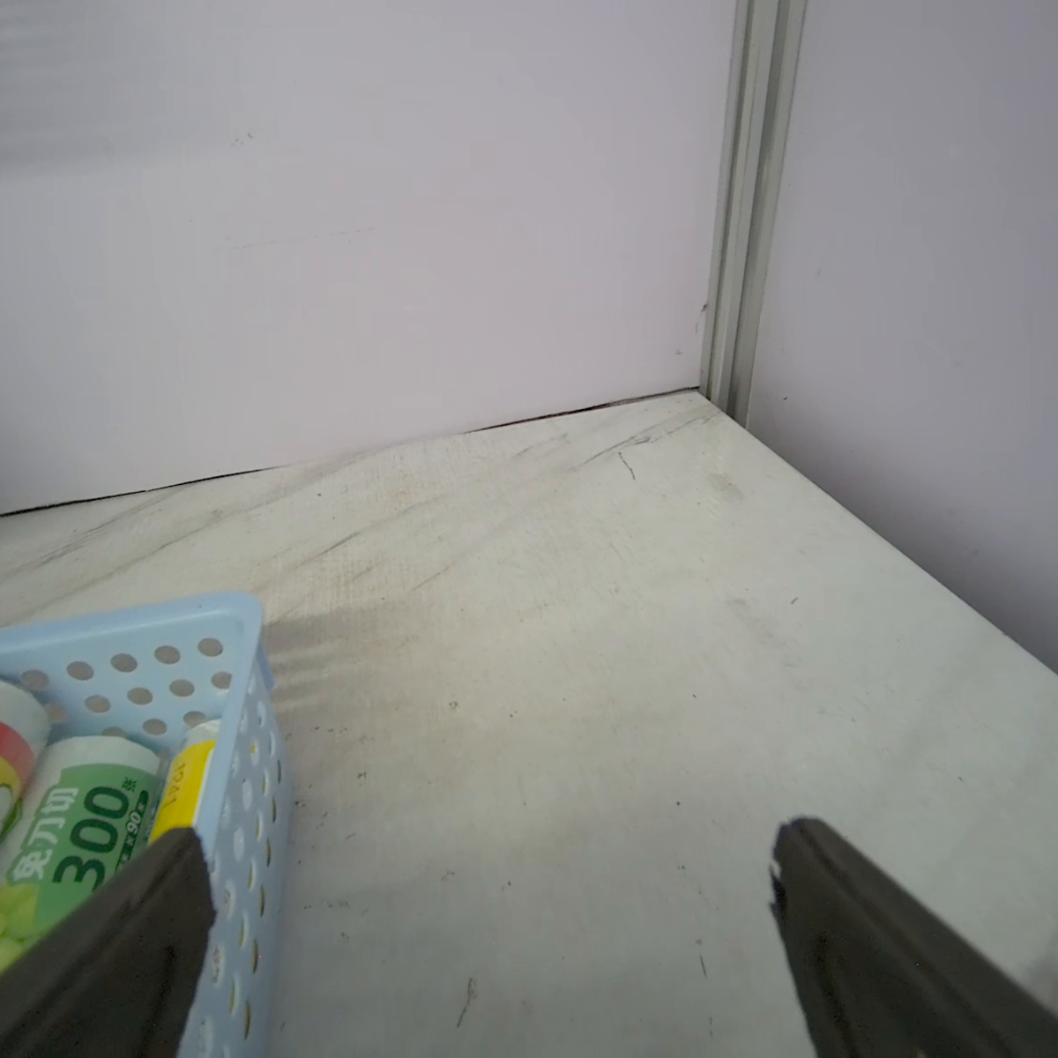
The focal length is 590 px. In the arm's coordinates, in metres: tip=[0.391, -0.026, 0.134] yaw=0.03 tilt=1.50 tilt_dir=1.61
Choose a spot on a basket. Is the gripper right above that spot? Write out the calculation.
Basket: at (148, 670)
Where the gripper would land: below the picture
Error right in the picture ≈ -0.128 m
Error up in the picture ≈ 0.101 m
Picture right, in the arm's axes = (cos(yaw), sin(yaw)) = (cos(0.03), sin(0.03)) = (1.000, 0.030)
Picture up, in the arm's axes = (-sin(yaw), cos(yaw)) = (-0.030, 1.000)
Move = error right * picture right + error up * picture up = -0.128 * (1.000, 0.030) + 0.101 * (-0.030, 1.000) = (-0.131, 0.097) m
Goal = tip + move = (0.391, -0.026) + (-0.131, 0.097) = (0.260, 0.071) m
Length of the move = sqrt((-0.131)^2 + 0.097^2) = 0.163 m
Lined up (within 0.02 m)? 0.163 >= 0.02, so no
